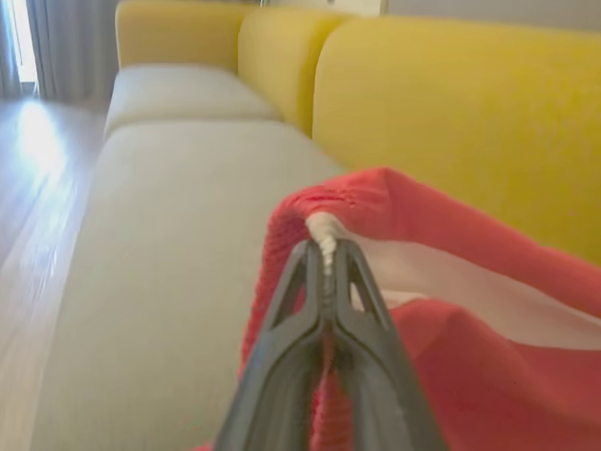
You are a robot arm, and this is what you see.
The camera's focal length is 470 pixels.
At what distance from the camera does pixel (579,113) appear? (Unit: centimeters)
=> 54.1 cm.
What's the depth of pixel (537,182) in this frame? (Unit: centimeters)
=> 59.8 cm.
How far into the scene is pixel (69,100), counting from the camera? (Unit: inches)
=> 128.2 in.
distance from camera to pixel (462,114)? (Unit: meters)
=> 0.740 m.
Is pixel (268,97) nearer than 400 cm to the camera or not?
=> Yep.
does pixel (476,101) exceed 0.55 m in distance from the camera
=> Yep.
